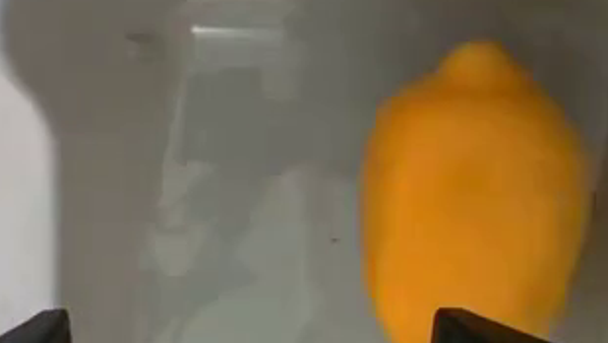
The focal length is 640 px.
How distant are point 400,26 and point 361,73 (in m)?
0.015

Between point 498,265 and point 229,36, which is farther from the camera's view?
point 229,36

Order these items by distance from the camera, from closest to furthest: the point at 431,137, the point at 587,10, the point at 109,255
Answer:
the point at 431,137 → the point at 587,10 → the point at 109,255

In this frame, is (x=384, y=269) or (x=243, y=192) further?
(x=243, y=192)

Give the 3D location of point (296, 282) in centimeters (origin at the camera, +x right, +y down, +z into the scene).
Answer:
(-0.3, 3.3, 19.1)

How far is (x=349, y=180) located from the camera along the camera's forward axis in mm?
184

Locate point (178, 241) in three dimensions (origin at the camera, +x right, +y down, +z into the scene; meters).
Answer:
(-0.039, 0.021, 0.191)

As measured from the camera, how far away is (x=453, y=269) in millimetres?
143

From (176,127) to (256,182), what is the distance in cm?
2.8

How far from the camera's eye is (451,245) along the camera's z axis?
14.3cm

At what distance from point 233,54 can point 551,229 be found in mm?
91

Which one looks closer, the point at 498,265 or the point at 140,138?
the point at 498,265

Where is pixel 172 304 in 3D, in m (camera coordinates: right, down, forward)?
(-0.042, 0.042, 0.195)

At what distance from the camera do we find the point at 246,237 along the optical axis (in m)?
0.190

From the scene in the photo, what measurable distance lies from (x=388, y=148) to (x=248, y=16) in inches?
2.26

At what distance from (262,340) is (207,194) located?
0.049 metres

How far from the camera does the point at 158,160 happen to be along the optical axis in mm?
186

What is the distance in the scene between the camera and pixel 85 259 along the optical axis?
0.637ft

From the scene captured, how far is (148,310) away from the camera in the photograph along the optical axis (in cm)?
19.6

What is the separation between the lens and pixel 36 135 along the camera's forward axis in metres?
0.187

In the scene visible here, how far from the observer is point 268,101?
181mm

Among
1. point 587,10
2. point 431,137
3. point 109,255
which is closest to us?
point 431,137

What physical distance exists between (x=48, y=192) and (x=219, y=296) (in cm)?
6.3
